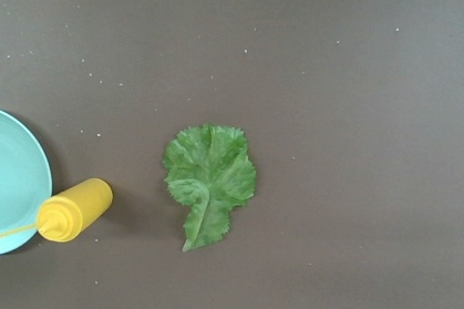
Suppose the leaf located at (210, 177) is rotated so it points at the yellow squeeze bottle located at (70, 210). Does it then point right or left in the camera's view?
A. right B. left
B.

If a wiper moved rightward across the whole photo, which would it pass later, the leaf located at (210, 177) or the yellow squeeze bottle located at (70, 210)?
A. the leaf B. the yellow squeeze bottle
A.

